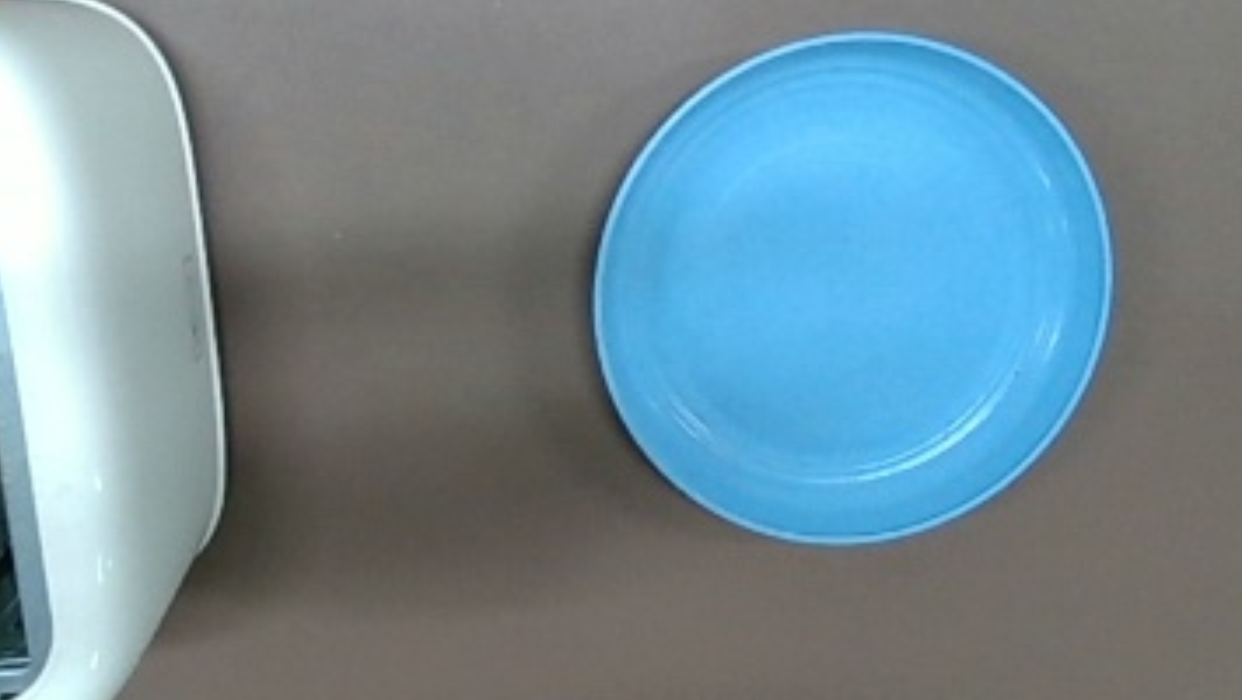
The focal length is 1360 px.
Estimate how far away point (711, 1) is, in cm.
51.5
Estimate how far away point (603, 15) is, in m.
0.515
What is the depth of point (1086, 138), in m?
0.529
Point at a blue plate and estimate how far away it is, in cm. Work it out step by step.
Location: (851, 288)
Edge pixels: (596, 287), (1110, 287)
Apparent size = 1110 - 596 = 514 px
True size ≈ 19.7 cm
Distance = focal length * true size / apparent size = 1360 * 19.7 / 514 = 52.1 cm
